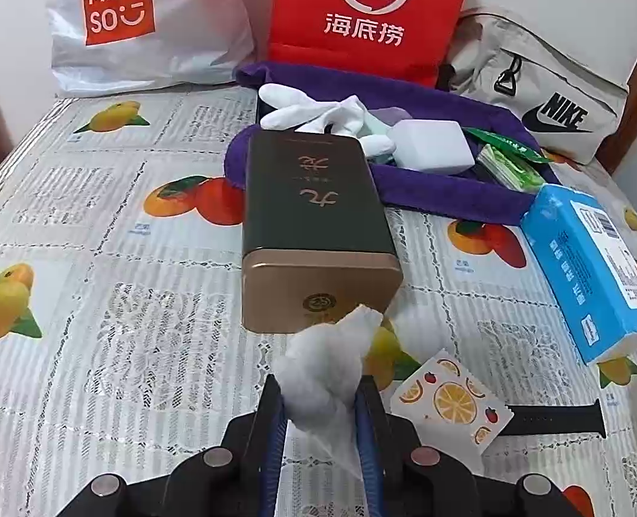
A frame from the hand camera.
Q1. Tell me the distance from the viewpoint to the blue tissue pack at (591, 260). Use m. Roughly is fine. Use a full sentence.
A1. The depth of the blue tissue pack at (591, 260) is 0.24 m.

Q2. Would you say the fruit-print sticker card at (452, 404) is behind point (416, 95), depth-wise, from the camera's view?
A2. no

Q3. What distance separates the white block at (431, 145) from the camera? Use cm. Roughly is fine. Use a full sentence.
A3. Measured from the camera, the white block at (431, 145) is 31 cm away.

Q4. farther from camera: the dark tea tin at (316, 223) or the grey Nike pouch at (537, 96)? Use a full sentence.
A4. Out of the dark tea tin at (316, 223) and the grey Nike pouch at (537, 96), the one further from the camera is the grey Nike pouch.

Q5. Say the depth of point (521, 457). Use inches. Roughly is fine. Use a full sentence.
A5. Relative to the camera, point (521, 457) sits at a depth of 7 in.

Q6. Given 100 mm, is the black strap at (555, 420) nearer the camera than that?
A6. no

